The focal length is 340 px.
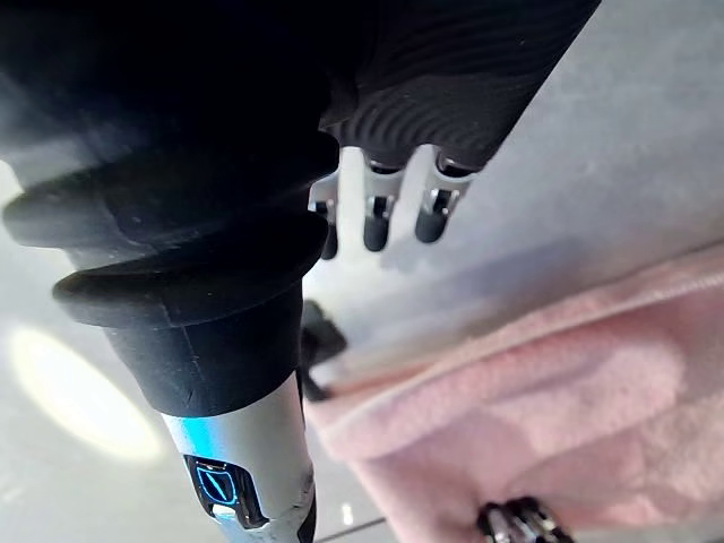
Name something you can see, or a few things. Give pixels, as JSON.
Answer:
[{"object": "towel", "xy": [543, 420]}]

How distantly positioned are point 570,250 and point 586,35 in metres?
0.14

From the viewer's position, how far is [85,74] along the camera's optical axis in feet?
0.12

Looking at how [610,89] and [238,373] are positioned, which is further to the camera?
[610,89]

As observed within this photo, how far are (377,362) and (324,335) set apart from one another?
0.06 m

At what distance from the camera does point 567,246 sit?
0.27m

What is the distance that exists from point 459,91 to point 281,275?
60 millimetres

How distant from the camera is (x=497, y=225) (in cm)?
26.8

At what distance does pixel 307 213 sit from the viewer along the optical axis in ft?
0.22

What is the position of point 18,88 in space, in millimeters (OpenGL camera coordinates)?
(-37, 22, -37)

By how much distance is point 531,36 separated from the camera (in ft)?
0.21

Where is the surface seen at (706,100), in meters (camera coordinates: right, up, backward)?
(0.233, 0.124, -0.221)

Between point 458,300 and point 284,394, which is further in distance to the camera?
point 458,300

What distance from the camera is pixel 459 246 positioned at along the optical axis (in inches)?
10.92

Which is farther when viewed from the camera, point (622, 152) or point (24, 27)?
point (622, 152)

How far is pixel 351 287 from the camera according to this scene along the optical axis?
0.30m

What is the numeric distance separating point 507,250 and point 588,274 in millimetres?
69

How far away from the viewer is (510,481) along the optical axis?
1.053ft
